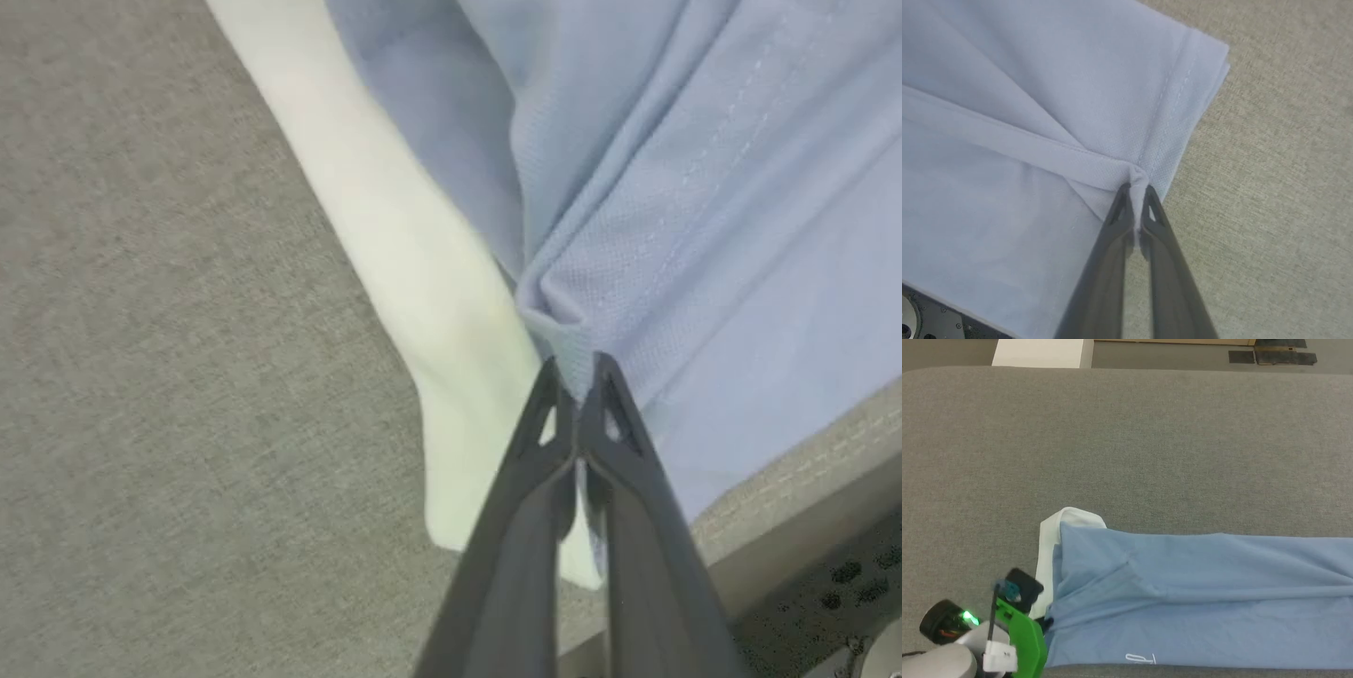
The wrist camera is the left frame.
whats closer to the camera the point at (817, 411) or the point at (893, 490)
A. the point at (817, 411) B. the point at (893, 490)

A. the point at (817, 411)

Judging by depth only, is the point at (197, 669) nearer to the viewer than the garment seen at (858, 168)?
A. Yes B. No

B. No

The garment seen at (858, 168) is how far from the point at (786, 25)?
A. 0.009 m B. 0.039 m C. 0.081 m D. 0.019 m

B. 0.039 m

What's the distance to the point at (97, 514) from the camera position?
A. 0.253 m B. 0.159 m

B. 0.159 m

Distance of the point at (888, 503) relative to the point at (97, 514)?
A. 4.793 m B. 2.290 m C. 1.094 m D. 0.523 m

D. 0.523 m

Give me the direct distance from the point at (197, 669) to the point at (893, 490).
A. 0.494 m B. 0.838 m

A. 0.494 m

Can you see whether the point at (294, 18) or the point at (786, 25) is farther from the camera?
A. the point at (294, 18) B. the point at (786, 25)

A. the point at (294, 18)

